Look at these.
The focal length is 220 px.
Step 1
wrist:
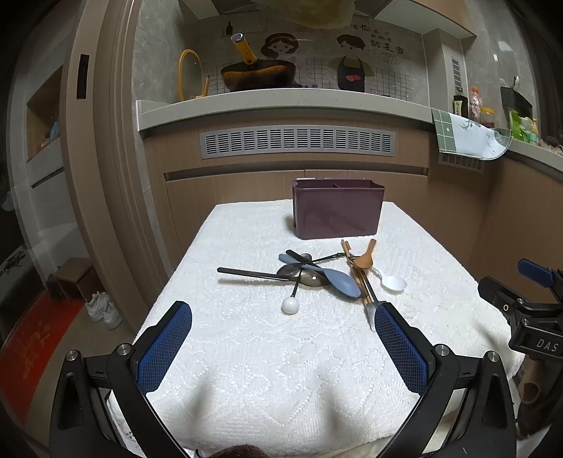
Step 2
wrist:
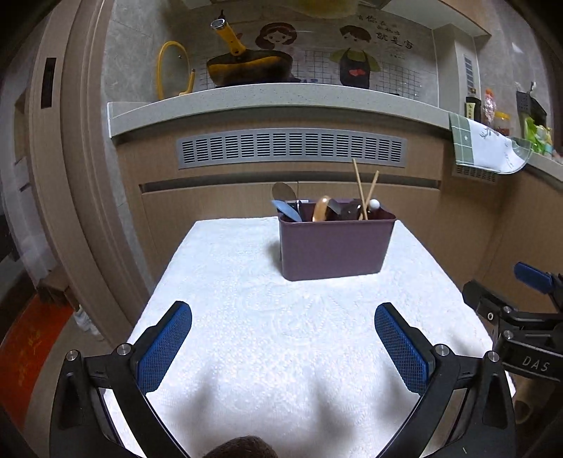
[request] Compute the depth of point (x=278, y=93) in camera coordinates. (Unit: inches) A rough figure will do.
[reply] Roughly 15 inches from the viewpoint.
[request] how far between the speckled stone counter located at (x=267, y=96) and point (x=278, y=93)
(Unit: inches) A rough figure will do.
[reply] Around 1 inch, point to point.
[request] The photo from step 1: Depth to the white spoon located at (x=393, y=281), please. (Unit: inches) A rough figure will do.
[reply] About 12 inches.
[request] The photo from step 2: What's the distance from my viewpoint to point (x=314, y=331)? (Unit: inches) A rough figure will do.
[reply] The depth is 10 inches.
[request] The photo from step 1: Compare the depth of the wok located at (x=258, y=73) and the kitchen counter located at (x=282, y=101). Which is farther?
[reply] Probably the wok.
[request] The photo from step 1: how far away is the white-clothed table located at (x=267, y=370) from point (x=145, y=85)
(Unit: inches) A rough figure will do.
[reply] Straight line: 32 inches.
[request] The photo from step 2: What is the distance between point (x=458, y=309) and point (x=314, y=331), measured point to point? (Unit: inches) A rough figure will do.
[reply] 10 inches
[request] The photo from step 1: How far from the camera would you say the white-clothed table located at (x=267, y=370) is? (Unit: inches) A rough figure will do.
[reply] About 8 inches.
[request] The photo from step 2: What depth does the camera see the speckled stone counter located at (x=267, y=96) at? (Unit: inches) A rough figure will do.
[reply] 15 inches, roughly.
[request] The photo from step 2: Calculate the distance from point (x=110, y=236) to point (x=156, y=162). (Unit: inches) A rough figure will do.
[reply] Close to 9 inches.
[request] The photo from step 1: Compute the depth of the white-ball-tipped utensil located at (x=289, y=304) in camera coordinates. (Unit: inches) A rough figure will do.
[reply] Somewhere near 10 inches.
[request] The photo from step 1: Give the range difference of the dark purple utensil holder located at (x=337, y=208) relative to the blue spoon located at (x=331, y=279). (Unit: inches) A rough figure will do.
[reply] The gap is 5 inches.
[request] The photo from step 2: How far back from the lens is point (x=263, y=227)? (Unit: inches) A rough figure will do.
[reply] The depth is 20 inches.
